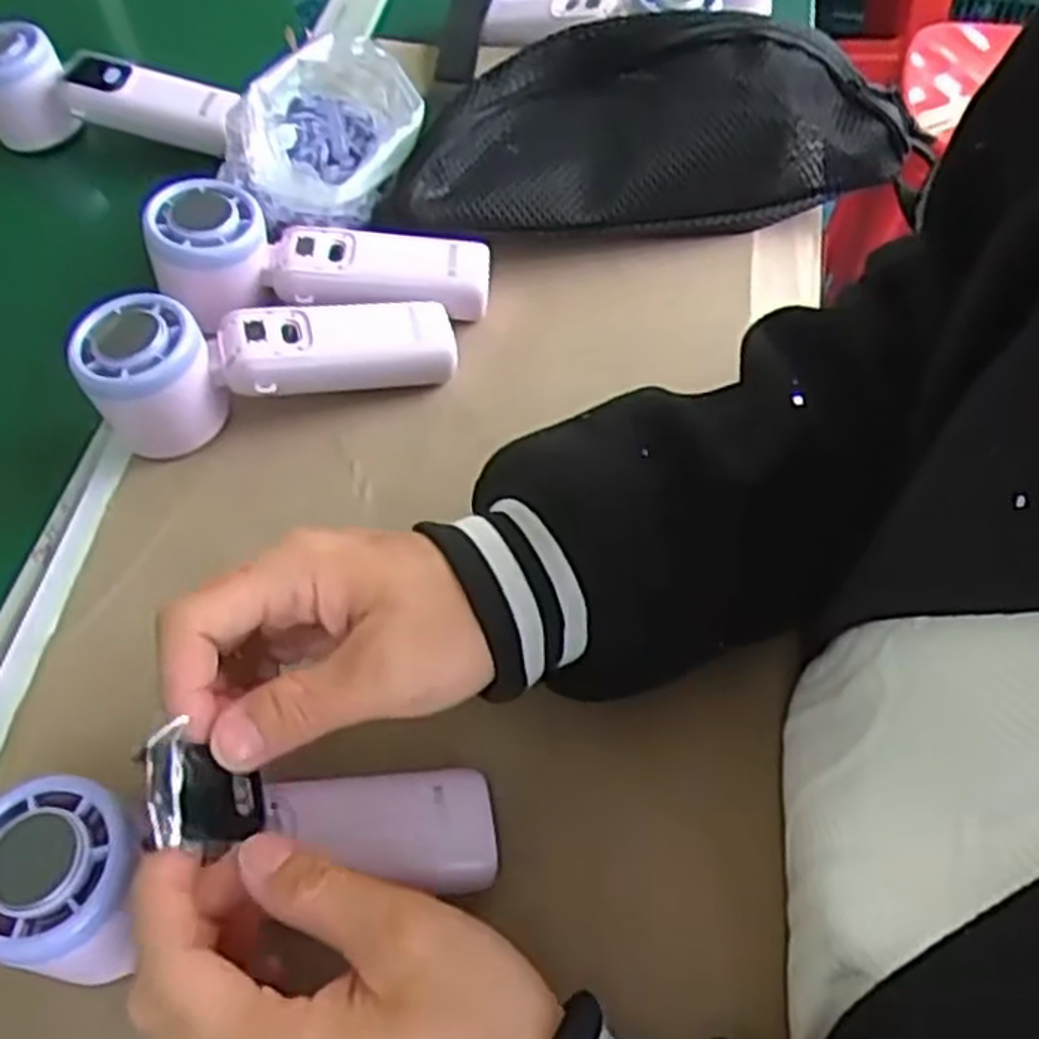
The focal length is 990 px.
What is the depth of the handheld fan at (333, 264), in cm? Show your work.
Endpoints: (146, 253), (490, 253)
Physical size ≈ 16.9 cm
Apparent size = 490 − 146 = 344 px
Distance from the camera = focal length × physical size / apparent size = 990 × 16.9 / 344 = 48.6 cm
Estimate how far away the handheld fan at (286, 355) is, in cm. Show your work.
Endpoints: (68, 369), (455, 369)
Physical size ≈ 17.9 cm
Apparent size = 455 − 68 = 387 px
Distance from the camera = focal length × physical size / apparent size = 990 × 17.9 / 387 = 45.8 cm
